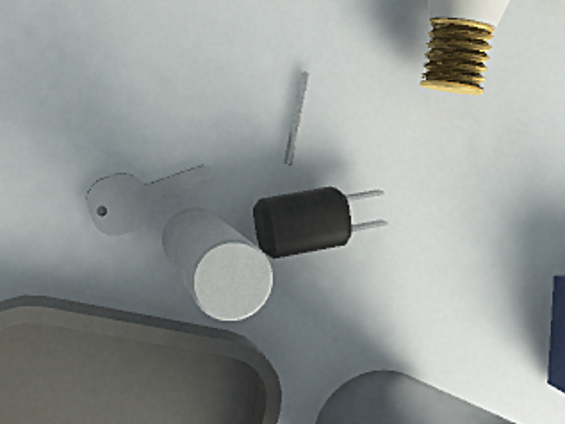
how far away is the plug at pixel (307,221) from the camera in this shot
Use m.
0.314 m

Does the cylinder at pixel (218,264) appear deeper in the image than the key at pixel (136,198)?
no

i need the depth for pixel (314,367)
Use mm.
348 mm

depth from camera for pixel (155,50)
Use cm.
31.4 cm

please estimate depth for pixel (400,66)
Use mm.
340 mm

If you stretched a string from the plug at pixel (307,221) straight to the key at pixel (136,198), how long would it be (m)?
0.067 m

